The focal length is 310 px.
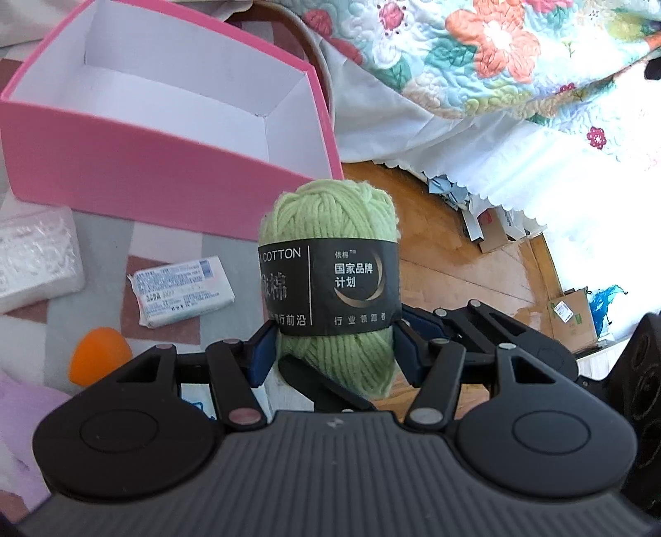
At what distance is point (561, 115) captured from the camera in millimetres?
438

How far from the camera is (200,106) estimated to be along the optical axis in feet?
1.079

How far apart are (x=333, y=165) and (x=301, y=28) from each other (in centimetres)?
22.8

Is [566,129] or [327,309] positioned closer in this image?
[327,309]

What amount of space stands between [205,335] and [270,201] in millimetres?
127

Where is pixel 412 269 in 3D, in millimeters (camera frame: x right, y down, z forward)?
(139, 24, 525)

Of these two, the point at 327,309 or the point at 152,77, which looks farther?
the point at 152,77

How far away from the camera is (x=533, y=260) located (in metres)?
1.532

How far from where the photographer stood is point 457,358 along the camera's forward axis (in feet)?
0.273

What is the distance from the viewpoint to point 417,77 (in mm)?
364

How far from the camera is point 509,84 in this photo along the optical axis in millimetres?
347

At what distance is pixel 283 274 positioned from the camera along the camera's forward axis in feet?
0.396

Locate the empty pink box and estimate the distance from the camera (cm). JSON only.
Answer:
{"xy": [165, 165], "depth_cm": 19.0}

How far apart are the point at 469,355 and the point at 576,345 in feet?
5.195

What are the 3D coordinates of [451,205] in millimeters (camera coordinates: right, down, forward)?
(311, -134, 765)

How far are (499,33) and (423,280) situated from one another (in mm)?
437

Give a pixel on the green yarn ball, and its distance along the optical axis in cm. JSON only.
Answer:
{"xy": [331, 264], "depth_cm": 11.5}

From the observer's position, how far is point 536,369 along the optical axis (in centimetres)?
7.0

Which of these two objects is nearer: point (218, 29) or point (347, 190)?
point (347, 190)
